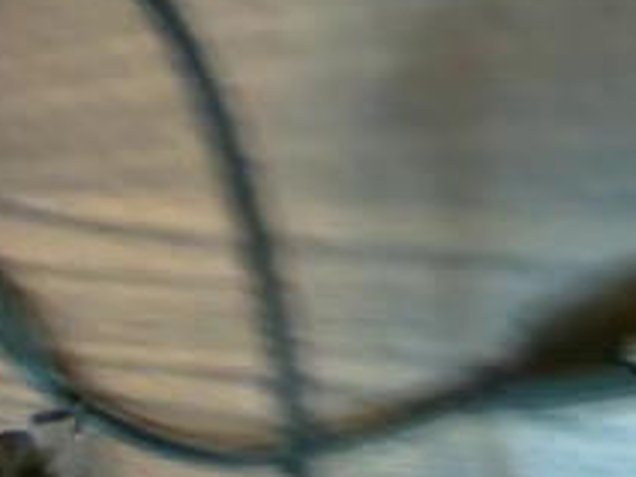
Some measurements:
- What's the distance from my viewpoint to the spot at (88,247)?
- About 21.0 cm from the camera.
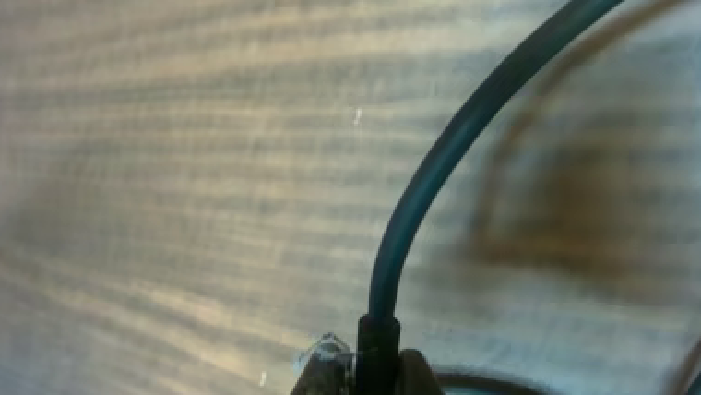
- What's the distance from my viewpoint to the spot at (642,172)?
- About 11.4 cm from the camera.
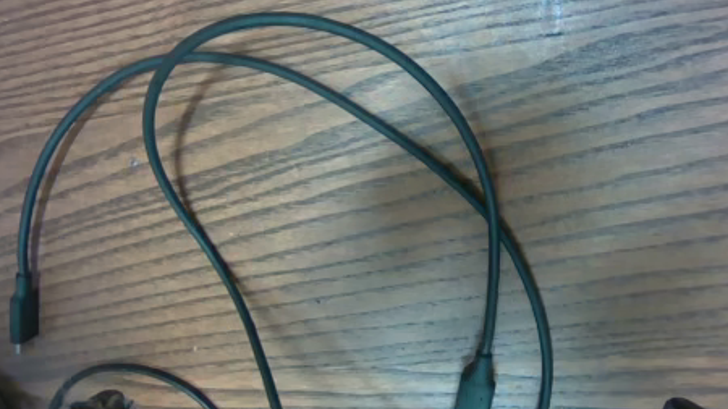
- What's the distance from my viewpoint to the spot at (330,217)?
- About 21.5 cm from the camera.
